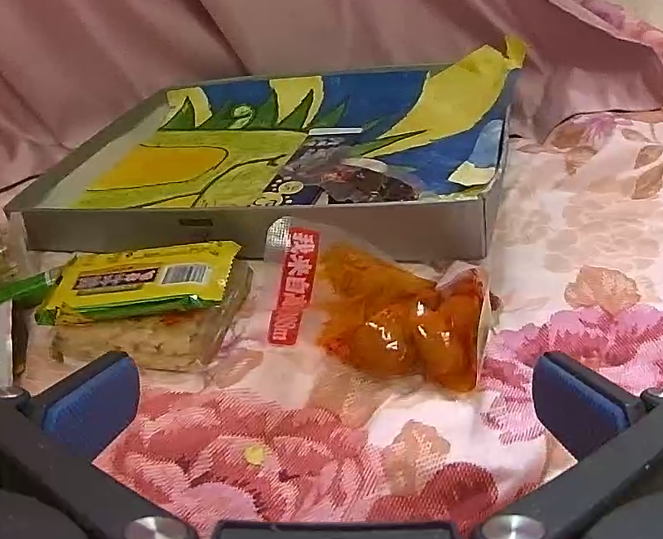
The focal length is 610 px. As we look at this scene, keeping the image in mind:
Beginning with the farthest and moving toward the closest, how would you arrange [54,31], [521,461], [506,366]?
[54,31]
[506,366]
[521,461]

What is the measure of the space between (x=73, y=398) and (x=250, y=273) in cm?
24.7

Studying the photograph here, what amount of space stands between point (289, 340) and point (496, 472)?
12.2 cm

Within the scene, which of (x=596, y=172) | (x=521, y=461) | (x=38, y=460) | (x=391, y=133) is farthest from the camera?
(x=391, y=133)

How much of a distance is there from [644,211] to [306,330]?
0.21 meters

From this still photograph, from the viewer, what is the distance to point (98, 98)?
0.58 meters

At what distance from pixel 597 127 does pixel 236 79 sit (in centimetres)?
34.2

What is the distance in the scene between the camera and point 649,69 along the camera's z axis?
15.16 inches

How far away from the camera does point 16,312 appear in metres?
0.35

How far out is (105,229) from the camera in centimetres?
37.7

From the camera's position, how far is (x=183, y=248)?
32.8cm

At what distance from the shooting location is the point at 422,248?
1.036ft

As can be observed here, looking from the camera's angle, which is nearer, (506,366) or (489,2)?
(506,366)

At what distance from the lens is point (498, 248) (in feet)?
1.11

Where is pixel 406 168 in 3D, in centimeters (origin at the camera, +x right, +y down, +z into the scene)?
(5.1, -6.8, 40.8)

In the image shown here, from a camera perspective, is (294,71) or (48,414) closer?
(48,414)

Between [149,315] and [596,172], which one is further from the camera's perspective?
[596,172]

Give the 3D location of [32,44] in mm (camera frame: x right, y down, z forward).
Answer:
(-299, -217, 525)

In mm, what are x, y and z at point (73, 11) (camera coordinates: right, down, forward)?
(-257, -251, 529)

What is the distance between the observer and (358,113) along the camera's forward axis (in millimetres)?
508

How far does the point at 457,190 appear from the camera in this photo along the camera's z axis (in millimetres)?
362

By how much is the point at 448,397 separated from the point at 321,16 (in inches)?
16.23

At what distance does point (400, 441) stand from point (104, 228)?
9.58 inches
